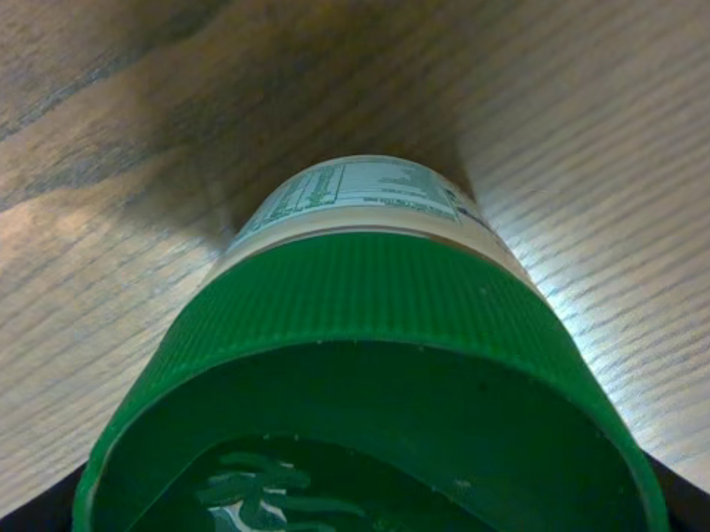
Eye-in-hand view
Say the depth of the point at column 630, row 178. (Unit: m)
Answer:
About 0.122 m
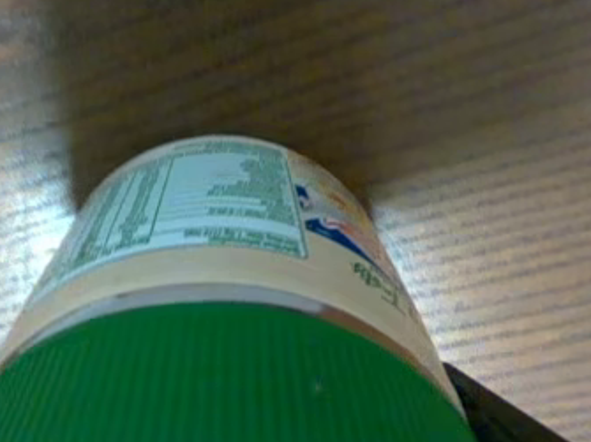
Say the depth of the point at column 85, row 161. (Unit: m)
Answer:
About 0.114 m
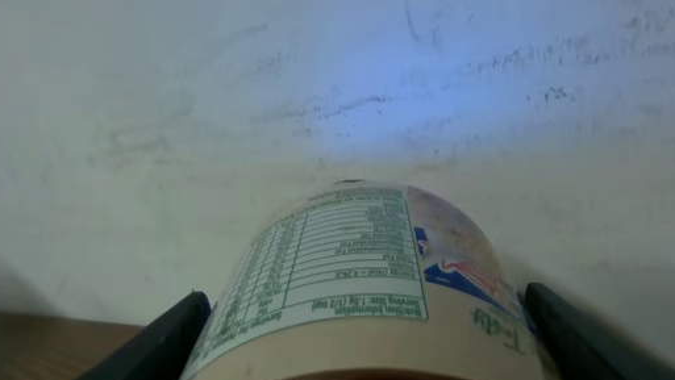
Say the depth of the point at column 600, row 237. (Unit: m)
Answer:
About 0.157 m
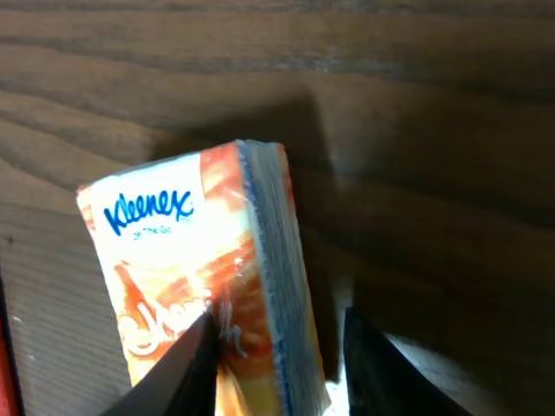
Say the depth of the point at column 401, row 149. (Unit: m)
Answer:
About 0.090 m
